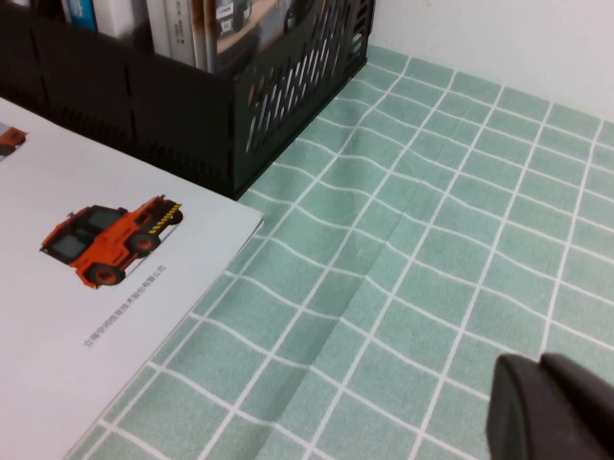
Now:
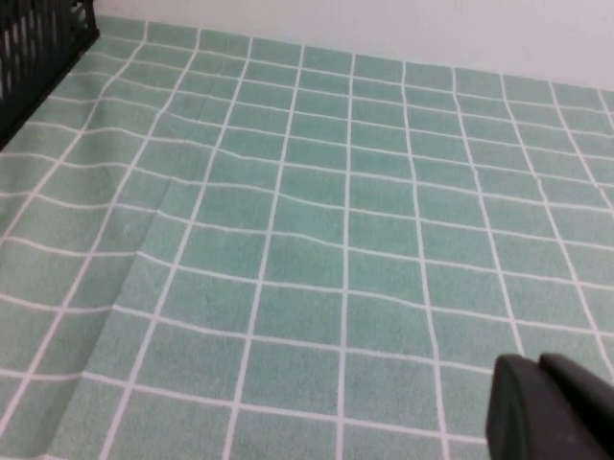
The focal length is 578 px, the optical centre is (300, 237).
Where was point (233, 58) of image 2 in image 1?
[480, 104]
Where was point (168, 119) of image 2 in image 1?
[410, 156]
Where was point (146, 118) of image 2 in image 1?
[392, 152]
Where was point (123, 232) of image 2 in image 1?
[356, 254]
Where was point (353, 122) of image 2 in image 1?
[585, 191]
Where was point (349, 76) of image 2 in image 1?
[592, 141]
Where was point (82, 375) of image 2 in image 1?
[310, 368]
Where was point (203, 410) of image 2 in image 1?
[394, 428]
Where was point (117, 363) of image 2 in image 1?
[336, 366]
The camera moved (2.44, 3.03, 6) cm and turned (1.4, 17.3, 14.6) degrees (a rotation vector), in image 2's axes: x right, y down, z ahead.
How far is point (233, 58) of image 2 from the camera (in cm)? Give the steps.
Same point in image 1: (480, 104)
Lens distortion: small
Without the rotation = (480, 104) rotated by (-1.4, -17.3, -14.6) degrees = (266, 106)
Disparity in y = 106 - 58 = 48 px
Pixels from centre = 106 - 237 = -131 px
Depth = (focal length × move down - pixels from centre × move ahead) / disparity = (578 × 3.03 - (-131) × 6) / 48 = (1751.34 - (-786)) / 48 = 2537.34 / 48 = 52.9 cm
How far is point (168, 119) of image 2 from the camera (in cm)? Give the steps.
Same point in image 1: (410, 156)
Lens distortion: small
Without the rotation = (410, 156) rotated by (-1.4, -17.3, -14.6) degrees = (214, 168)
Disparity in y = 168 - 119 = 49 px
Pixels from centre = 168 - 237 = -69 px
Depth = (focal length × move down - pixels from centre × move ahead) / disparity = (578 × 3.03 - (-69) × 6) / 49 = (1751.34 - (-414)) / 49 = 2165.34 / 49 = 44.2 cm
